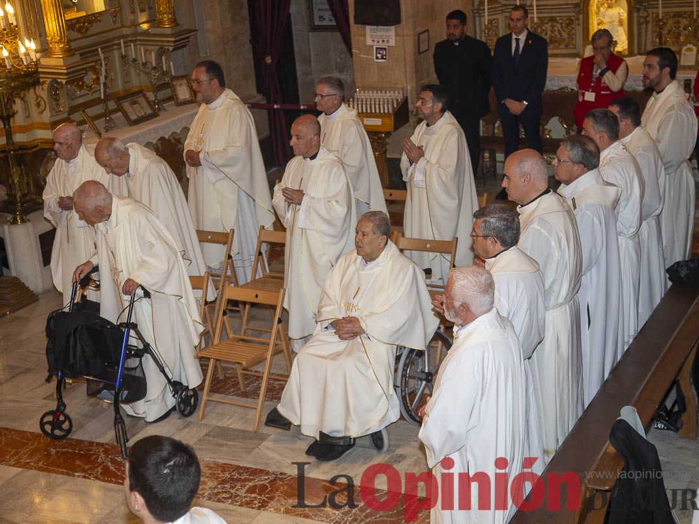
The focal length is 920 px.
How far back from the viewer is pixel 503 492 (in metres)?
4.39

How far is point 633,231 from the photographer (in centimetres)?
655

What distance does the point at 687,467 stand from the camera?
5557mm

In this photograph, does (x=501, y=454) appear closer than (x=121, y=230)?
Yes

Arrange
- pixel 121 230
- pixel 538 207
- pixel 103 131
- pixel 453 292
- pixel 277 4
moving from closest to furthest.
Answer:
pixel 453 292
pixel 538 207
pixel 121 230
pixel 103 131
pixel 277 4

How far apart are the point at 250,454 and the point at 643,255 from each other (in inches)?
134

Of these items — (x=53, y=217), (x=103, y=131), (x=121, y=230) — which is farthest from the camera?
(x=103, y=131)

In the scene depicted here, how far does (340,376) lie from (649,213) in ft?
9.20

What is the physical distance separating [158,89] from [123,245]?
5009 mm

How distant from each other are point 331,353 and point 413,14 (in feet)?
20.3

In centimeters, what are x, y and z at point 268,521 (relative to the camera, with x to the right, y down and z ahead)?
(-46, 149, 526)

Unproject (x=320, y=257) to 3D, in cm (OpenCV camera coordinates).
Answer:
(-23, -3, 709)

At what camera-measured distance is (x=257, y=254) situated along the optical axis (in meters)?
7.60

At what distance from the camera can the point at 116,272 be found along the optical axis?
21.0 feet

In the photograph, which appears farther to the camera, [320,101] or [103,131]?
[103,131]

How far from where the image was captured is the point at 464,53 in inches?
404

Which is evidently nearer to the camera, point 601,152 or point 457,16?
point 601,152

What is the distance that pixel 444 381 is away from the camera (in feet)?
13.7

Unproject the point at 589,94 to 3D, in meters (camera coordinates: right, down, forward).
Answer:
(2.58, -1.79, 9.79)

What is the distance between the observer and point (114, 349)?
599cm

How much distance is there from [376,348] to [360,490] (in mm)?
868

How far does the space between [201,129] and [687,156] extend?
172 inches

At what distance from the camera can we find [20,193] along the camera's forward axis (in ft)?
29.9
